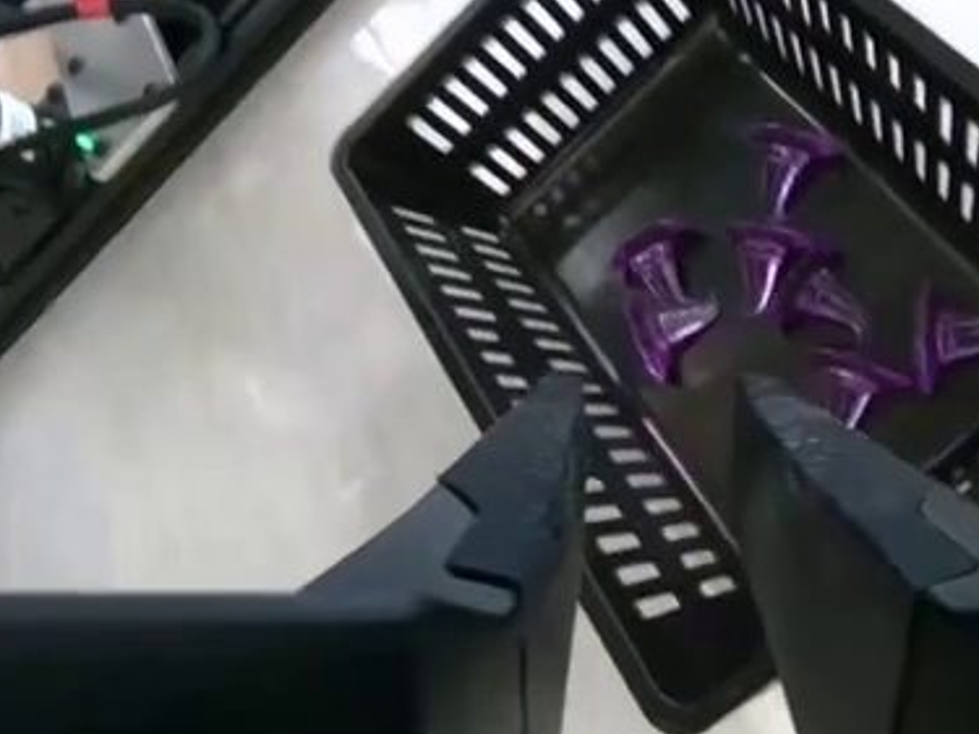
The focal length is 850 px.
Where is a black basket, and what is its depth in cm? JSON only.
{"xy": [672, 24], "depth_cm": 22.8}
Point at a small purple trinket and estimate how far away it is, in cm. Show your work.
Location: (800, 152)
Edge pixels: (764, 173), (840, 155)
Apparent size = √((840 - 764)² + (173 - 155)²) = 78 px
Actual size ≈ 1.9 cm
Depth = focal length × actual size / apparent size = 850 × 1.9 / 78 = 20.7 cm
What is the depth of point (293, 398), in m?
0.272
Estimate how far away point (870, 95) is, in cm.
18.0
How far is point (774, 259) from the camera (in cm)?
20.4
